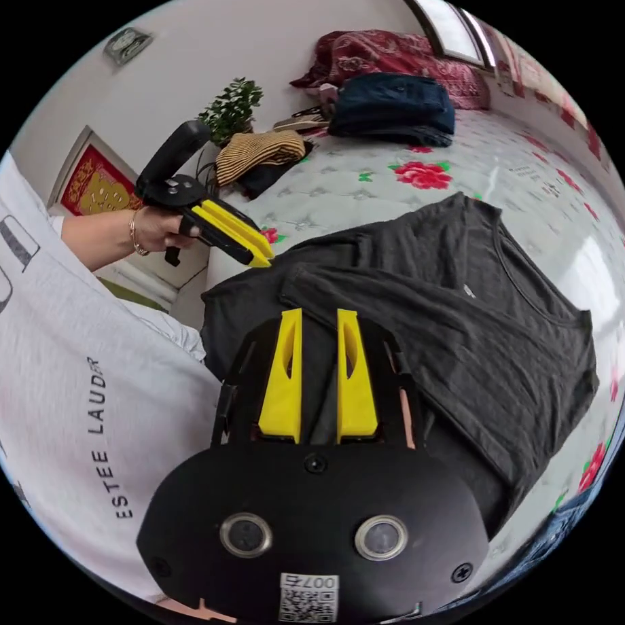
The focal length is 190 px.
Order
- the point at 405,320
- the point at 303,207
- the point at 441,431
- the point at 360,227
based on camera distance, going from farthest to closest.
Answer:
the point at 303,207 → the point at 360,227 → the point at 405,320 → the point at 441,431

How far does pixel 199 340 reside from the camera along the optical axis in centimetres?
31.2

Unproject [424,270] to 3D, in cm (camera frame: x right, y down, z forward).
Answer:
(15.4, -5.9, 23.4)

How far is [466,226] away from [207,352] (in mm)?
491

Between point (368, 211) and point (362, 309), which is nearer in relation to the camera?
point (362, 309)

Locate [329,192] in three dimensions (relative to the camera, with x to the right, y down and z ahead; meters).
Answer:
(0.042, -0.281, 0.399)

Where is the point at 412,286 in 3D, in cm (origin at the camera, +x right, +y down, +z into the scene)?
(13.0, -3.5, 22.9)

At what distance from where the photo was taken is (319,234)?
0.344 m

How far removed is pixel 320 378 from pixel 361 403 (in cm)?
16.7

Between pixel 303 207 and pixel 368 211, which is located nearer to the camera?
pixel 368 211

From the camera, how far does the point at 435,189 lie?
301 mm

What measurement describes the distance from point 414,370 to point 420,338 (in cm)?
3.8

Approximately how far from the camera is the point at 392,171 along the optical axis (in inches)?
14.53

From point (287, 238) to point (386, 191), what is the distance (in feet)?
0.768

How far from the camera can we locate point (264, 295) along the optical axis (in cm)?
31.4

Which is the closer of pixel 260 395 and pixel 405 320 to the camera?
pixel 260 395

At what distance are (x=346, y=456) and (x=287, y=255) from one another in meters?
0.332

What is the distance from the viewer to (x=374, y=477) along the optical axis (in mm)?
39

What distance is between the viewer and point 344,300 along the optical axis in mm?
257

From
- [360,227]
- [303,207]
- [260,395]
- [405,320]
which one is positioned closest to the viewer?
[260,395]

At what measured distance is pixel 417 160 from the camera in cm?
36.3

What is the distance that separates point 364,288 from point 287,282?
12.5 cm

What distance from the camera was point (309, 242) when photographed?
322 millimetres
